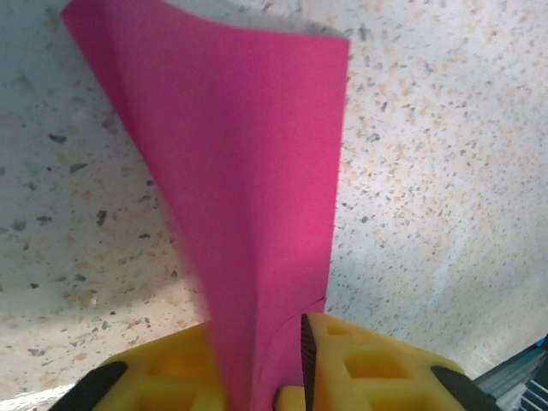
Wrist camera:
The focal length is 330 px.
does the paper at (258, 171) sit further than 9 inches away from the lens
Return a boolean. False
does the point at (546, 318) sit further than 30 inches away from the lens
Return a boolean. False
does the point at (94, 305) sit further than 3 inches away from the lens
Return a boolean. True
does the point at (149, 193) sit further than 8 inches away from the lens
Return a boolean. False
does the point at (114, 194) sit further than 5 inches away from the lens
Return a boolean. False
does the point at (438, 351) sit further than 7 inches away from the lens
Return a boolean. True
